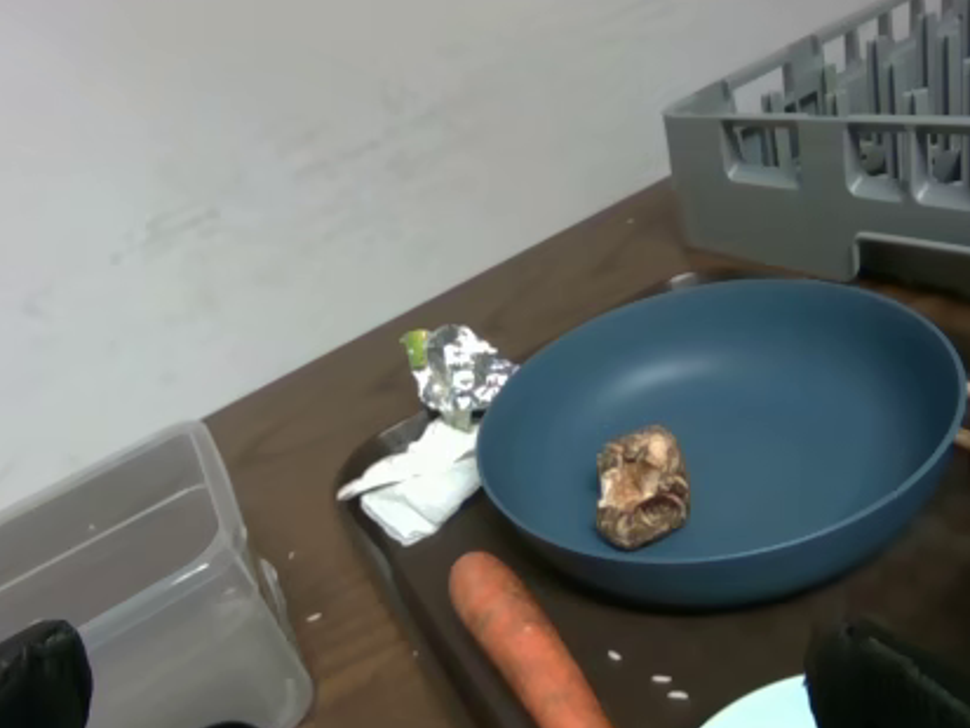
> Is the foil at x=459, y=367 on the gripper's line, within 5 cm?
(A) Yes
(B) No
(B)
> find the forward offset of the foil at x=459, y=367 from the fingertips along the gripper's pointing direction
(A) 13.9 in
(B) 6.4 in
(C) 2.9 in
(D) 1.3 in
(A)
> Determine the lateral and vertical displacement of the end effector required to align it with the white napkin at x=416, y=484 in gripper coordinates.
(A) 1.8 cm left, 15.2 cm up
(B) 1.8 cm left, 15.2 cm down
(B)
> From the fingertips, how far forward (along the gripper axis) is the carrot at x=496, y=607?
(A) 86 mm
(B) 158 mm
(B)
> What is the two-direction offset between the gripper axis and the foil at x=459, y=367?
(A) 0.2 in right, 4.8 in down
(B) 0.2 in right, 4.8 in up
(A)
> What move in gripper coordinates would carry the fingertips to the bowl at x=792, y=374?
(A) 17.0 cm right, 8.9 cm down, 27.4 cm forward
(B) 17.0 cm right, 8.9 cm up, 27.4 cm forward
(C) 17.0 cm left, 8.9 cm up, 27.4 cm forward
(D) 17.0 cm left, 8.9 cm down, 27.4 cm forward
(A)
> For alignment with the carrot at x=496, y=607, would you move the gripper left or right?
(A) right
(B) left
(A)
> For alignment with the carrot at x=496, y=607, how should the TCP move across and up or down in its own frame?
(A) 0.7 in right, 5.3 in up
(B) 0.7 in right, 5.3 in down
(B)
